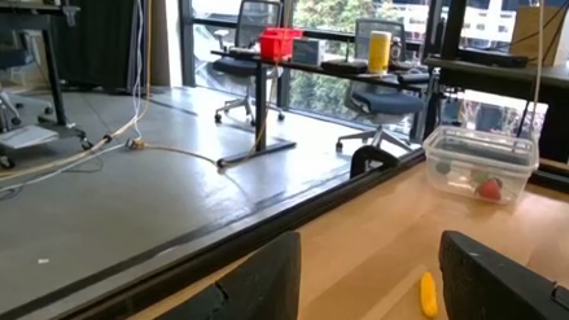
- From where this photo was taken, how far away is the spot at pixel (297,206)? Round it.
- 52 centimetres.
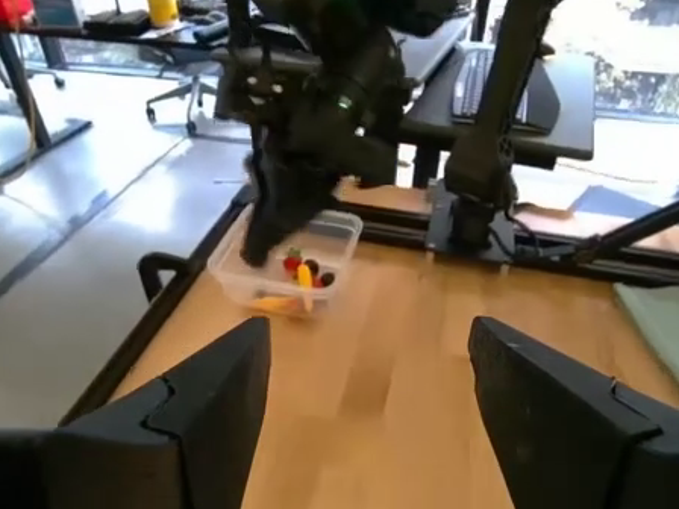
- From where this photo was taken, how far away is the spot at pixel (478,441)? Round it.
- 50 centimetres.
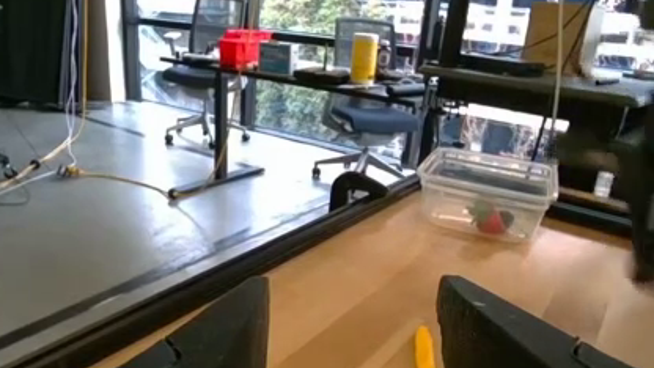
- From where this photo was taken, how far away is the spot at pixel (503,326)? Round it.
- 8 centimetres.
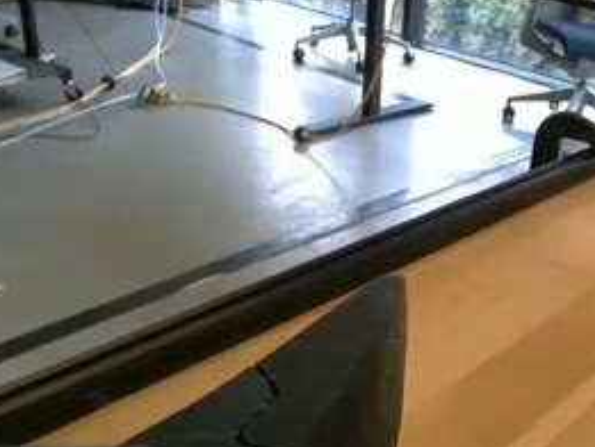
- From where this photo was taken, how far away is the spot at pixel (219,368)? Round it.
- 39 centimetres.
